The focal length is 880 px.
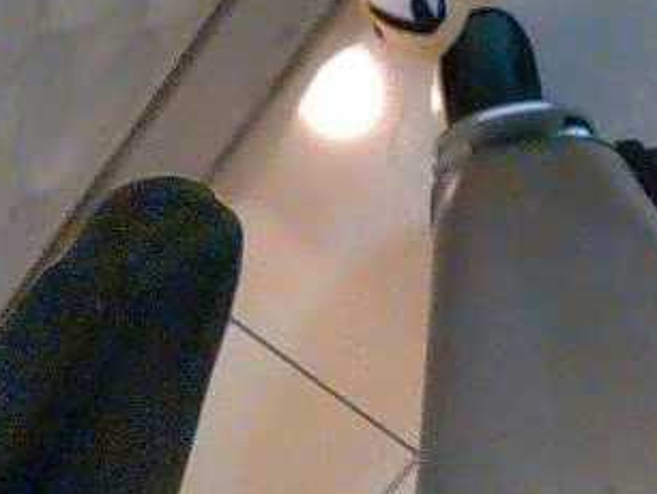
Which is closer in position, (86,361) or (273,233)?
(86,361)

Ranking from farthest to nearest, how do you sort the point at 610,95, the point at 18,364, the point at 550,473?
the point at 610,95 > the point at 550,473 > the point at 18,364

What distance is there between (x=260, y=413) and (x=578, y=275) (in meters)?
0.538

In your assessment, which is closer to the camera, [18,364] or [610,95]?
[18,364]

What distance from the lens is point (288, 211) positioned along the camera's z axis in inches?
25.10

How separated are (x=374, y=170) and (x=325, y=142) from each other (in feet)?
0.131

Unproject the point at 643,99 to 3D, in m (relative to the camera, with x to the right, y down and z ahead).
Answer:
(0.225, -0.104, 0.596)

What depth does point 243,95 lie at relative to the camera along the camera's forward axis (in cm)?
56.0

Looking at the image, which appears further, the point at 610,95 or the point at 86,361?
the point at 610,95

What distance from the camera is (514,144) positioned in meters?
0.272

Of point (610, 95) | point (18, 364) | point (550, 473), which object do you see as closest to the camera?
point (18, 364)

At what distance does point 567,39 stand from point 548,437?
50.8 cm

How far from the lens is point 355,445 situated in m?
0.683

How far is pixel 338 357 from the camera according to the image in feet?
2.182

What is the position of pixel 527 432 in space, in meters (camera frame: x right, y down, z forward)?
(0.032, 0.029, 0.138)

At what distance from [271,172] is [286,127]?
35mm

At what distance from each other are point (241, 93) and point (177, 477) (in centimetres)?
46.9

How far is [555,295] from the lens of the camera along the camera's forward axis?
0.166m

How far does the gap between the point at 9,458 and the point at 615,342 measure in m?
0.112

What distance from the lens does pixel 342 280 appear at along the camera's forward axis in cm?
64.8

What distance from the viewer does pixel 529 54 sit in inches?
23.69

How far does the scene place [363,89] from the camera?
0.597 metres

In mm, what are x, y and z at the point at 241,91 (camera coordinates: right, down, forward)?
(-52, -96, 543)
